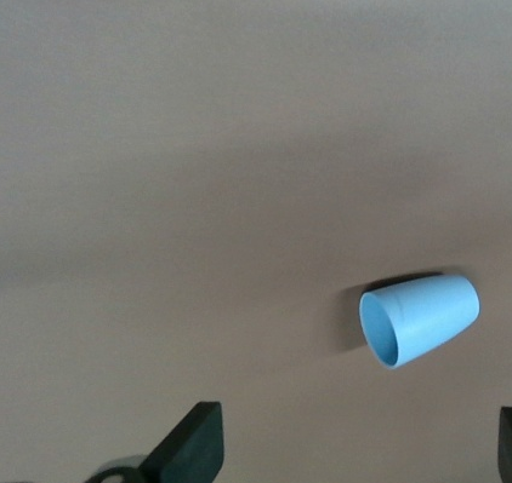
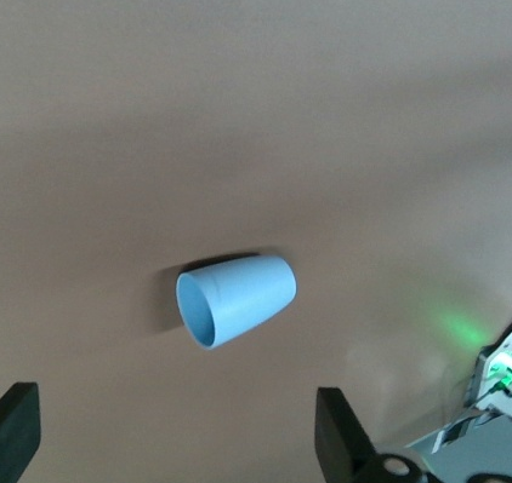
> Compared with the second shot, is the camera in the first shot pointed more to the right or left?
Left.
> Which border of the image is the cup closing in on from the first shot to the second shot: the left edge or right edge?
Left edge.
